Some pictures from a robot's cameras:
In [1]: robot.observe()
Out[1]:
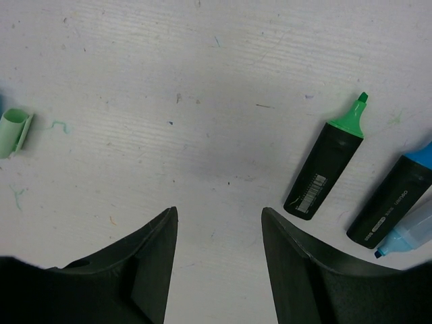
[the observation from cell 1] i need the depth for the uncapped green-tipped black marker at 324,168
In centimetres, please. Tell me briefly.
It's roughly 18.7 cm from the lens.
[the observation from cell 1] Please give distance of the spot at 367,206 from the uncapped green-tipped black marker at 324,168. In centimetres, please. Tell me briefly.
Somewhere around 4.9 cm.
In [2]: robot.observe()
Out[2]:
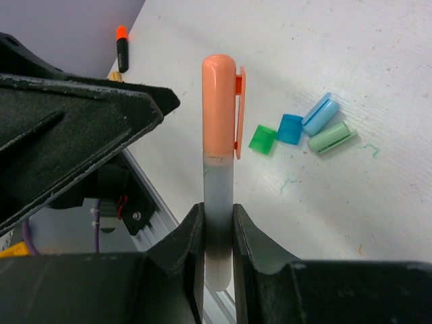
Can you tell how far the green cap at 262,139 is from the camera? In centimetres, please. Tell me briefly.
31.0 cm or so.
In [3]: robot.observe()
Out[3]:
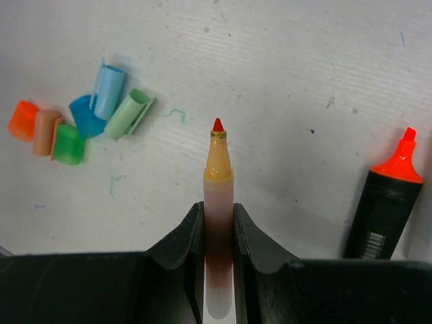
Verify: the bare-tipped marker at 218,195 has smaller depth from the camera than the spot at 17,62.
yes
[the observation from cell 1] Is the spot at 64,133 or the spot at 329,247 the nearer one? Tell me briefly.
The spot at 329,247, it seems.
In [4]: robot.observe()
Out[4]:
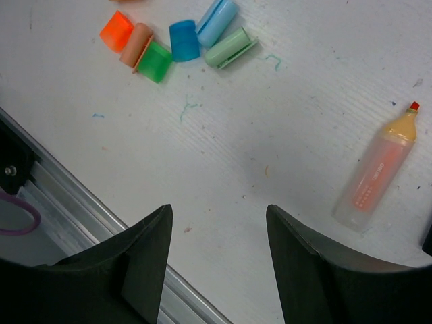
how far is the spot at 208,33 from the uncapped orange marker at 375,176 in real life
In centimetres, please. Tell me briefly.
About 17.2 cm.
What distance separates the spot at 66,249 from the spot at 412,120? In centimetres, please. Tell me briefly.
My estimate is 38.3 cm.
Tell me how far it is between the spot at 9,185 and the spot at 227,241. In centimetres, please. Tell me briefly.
29.6 cm or so.
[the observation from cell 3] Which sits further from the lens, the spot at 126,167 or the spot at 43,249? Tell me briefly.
The spot at 43,249 is further away.
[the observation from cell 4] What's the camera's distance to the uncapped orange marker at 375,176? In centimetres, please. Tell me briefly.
Estimated at 19.4 cm.
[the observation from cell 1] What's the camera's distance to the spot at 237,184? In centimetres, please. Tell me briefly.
Approximately 21.4 cm.
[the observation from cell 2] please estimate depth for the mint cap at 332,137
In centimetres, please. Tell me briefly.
Around 25.4 cm.
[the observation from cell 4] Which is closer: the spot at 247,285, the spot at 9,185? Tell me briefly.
The spot at 247,285 is closest.
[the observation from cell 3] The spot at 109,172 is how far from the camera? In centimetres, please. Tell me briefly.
Roughly 23.5 cm from the viewpoint.
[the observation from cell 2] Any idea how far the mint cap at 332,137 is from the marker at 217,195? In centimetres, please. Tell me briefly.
I get 17.7 cm.
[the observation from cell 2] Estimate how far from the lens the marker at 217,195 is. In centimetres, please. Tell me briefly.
Roughly 12.0 cm from the viewpoint.
